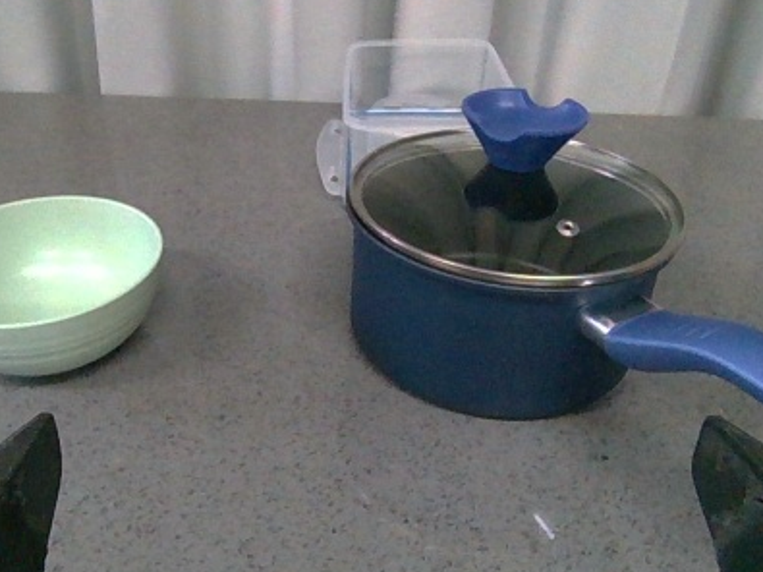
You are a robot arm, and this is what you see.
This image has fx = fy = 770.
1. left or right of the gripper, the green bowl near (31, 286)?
left
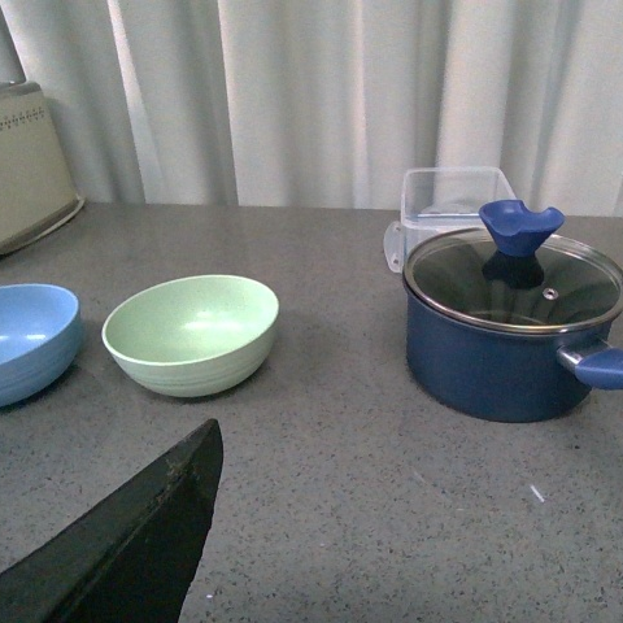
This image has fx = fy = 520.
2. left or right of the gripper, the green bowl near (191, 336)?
left
